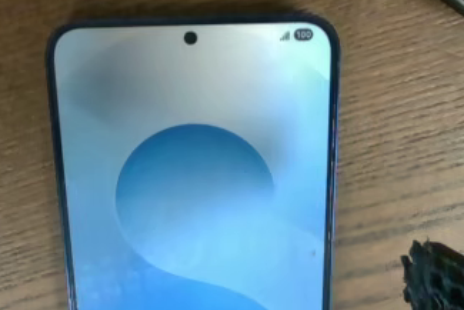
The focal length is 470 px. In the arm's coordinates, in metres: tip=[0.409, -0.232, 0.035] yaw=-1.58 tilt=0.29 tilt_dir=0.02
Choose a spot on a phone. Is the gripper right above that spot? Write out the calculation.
Phone: pixel (193, 100)
Spot straight below the gripper: (200, 196)
Offset right in the picture ≈ -0.001 m
Offset up in the picture ≈ 0.028 m
Picture right, in the arm's axes = (cos(yaw), sin(yaw)) = (cos(-1.58), sin(-1.58)) = (-0.009, -1.000)
Picture up, in the arm's axes = (-sin(yaw), cos(yaw)) = (1.000, -0.009)
Move = offset right · picture right + offset up · picture up = -0.001 · (-0.009, -1.000) + 0.028 · (1.000, -0.009) = (0.028, 0.001) m
Target = tip + move = (0.409, -0.232) + (0.028, 0.001) = (0.437, -0.231) m
Length of the move = √(0.028² + 0.001²) = 0.028 m
Lined up (within 0.02 m)? 0.028 ≥ 0.02, so no
